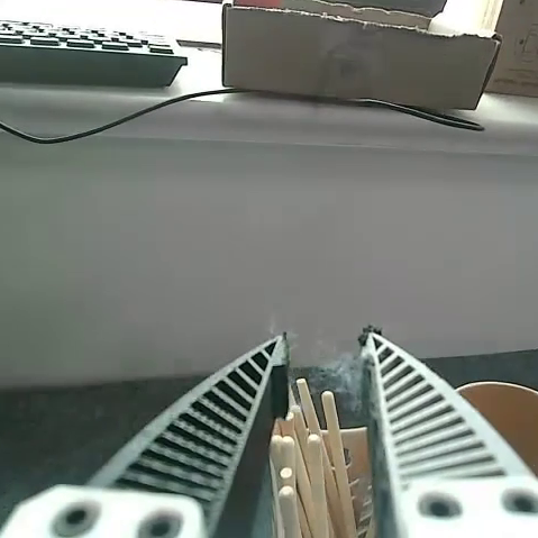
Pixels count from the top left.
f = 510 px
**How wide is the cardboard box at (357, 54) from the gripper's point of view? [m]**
~0.049 m

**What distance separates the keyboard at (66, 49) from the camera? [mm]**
~306 mm

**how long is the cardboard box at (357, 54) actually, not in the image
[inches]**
~7.1 in

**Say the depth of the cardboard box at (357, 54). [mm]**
~332 mm

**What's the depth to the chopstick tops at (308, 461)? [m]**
~0.219 m

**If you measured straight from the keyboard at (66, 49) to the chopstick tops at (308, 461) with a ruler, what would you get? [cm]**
~27.4 cm

